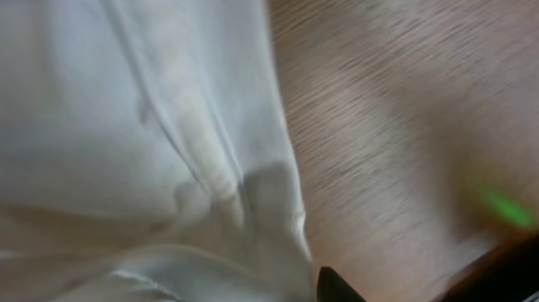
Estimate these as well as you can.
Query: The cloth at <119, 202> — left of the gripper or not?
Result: yep
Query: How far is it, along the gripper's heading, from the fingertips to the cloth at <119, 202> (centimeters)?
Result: 2.8 cm
